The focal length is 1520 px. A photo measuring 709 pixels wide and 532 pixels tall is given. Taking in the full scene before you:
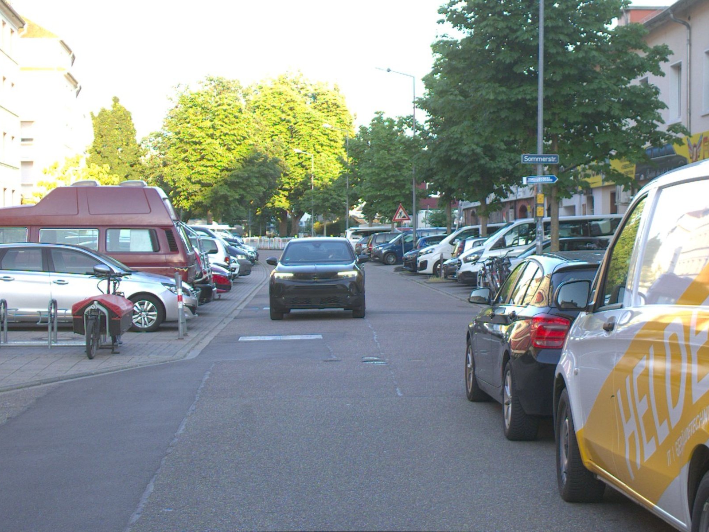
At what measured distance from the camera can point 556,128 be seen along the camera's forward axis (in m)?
33.0

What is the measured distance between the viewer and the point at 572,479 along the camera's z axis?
8.94m

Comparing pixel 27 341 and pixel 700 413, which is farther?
pixel 27 341

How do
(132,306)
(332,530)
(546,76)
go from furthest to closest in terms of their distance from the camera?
(546,76), (132,306), (332,530)

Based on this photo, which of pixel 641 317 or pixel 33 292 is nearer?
pixel 641 317

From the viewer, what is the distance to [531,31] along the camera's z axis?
34918 mm

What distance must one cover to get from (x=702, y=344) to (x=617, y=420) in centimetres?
166

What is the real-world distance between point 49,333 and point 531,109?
1510 cm

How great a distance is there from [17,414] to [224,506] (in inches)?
236

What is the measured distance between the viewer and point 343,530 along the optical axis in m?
8.06

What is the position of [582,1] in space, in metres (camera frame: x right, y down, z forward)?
(5.11, -5.91, 34.10)

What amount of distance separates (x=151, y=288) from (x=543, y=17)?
618 inches

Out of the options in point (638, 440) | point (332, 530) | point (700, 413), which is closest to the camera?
point (700, 413)

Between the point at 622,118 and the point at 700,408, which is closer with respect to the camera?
the point at 700,408

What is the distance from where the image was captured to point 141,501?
9.04m

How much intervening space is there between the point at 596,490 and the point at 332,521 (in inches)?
58.6

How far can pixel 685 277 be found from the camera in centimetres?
645

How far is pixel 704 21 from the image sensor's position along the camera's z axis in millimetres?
42473

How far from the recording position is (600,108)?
3505 centimetres

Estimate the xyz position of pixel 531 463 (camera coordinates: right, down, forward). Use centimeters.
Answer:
(123, 136, 1057)

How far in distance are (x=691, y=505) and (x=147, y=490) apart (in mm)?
4226

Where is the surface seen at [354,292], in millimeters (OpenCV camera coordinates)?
(-1, 480, 27940)

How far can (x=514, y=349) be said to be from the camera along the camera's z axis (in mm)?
10945
